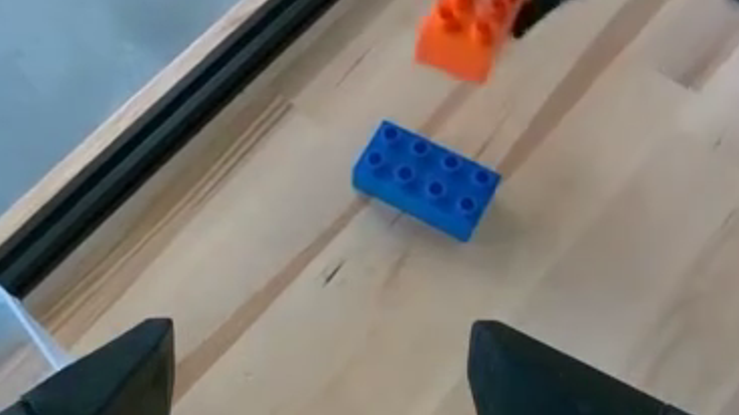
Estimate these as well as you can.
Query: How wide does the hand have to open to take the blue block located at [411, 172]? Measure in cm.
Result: 3 centimeters.
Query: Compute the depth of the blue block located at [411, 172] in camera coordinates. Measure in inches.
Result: 12 inches.
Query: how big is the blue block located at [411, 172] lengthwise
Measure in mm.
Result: 63 millimeters.
